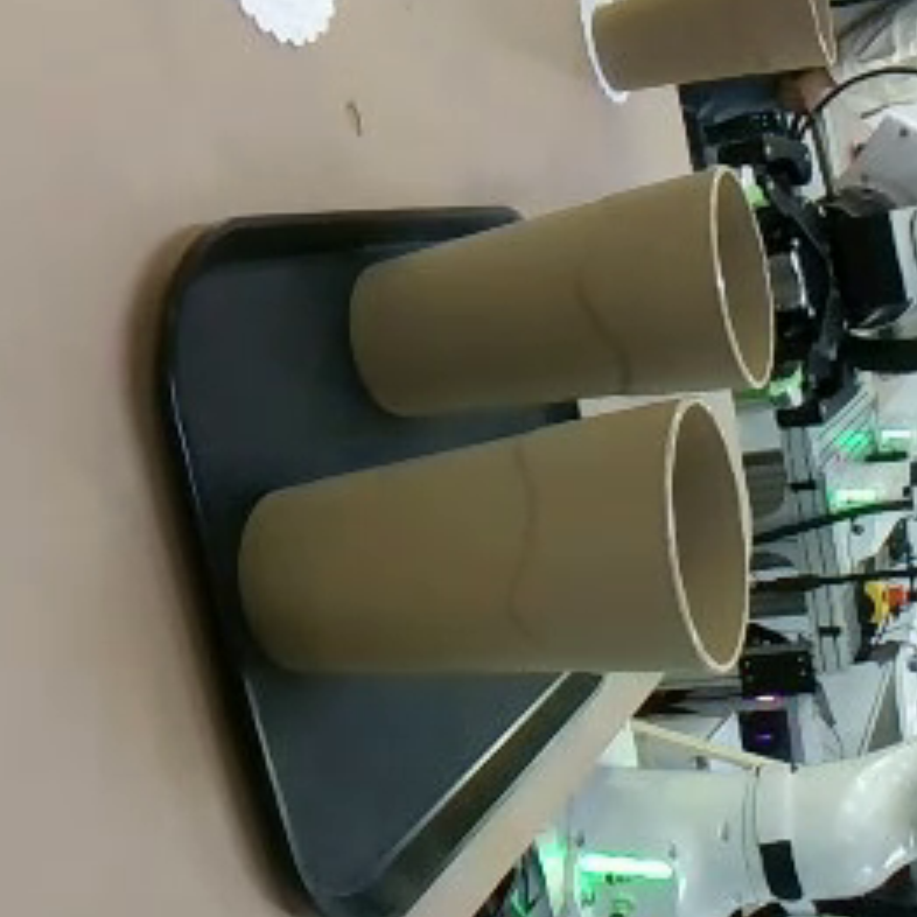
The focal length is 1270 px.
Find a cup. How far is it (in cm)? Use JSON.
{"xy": [631, 292], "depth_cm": 45.2}
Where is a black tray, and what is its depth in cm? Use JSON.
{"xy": [372, 775], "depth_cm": 48.7}
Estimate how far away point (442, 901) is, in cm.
54.0
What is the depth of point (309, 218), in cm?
45.0
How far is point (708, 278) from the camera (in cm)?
43.9
